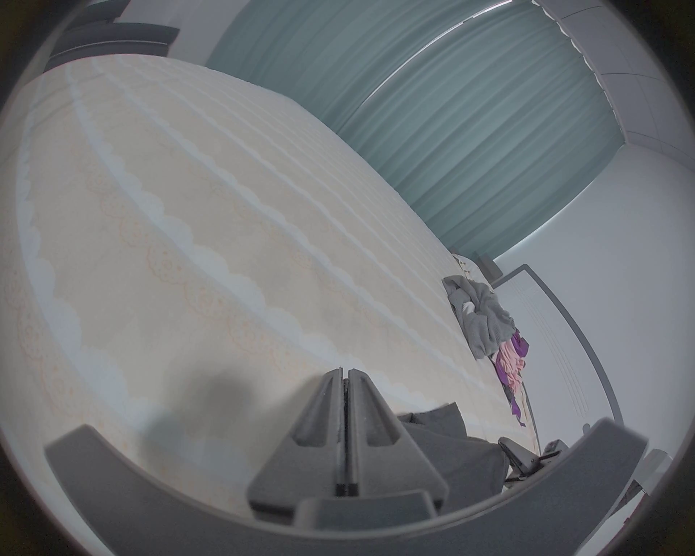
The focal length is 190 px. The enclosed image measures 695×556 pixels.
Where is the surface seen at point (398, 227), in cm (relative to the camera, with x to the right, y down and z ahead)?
(13.6, -13.3, 46.8)

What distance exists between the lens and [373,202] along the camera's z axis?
1.435 ft

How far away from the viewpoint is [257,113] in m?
0.28

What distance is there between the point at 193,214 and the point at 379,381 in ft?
0.57

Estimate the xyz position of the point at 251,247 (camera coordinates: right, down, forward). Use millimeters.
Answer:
(-64, -21, 119)

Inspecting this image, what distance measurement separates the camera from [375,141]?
3.803 ft

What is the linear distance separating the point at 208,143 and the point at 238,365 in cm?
21.1

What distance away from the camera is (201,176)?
0.12 metres

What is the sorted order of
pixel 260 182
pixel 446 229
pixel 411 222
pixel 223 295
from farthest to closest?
pixel 446 229 > pixel 411 222 > pixel 260 182 > pixel 223 295

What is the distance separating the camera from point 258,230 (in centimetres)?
13.1

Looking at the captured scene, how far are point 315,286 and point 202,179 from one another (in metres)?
0.13

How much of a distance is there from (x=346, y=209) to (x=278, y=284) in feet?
0.66

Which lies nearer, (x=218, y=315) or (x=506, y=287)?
(x=218, y=315)

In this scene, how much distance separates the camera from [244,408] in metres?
0.07

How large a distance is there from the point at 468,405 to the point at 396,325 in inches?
6.93

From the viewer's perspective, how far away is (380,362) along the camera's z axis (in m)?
0.14

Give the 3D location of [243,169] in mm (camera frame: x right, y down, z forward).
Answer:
(-102, -109, 157)

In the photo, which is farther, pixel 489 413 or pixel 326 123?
pixel 326 123

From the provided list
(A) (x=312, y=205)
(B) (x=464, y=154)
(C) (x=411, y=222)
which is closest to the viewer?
(A) (x=312, y=205)

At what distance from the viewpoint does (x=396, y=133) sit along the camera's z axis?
43.25 inches

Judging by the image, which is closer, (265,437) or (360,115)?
(265,437)

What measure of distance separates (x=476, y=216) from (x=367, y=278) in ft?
5.28

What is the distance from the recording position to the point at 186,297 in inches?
2.91
